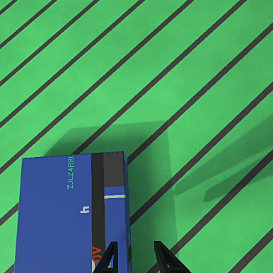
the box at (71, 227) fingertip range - 4 centimetres
